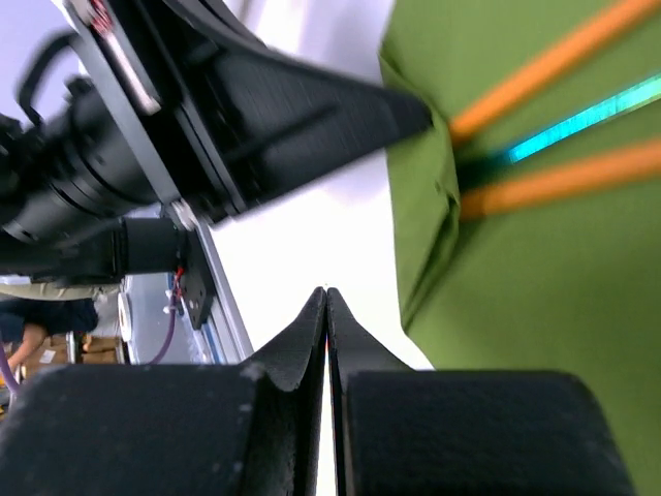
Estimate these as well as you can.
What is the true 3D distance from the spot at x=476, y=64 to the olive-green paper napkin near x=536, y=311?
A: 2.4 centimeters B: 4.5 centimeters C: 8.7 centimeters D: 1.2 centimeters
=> C
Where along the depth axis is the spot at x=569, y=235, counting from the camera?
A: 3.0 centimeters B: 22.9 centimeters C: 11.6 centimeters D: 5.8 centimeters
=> C
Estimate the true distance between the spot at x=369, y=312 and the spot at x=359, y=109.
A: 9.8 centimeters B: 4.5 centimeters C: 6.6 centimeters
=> A
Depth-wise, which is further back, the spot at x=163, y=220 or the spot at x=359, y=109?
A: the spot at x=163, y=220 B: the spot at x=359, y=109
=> A
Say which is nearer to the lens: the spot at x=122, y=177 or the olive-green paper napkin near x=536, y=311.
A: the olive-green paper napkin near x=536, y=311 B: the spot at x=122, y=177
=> A
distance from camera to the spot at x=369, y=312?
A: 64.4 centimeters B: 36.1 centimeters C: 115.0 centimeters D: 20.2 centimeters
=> D
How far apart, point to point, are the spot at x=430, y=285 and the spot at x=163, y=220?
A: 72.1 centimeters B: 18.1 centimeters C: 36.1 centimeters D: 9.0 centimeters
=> C
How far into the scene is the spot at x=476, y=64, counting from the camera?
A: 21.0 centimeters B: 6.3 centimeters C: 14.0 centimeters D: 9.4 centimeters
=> C
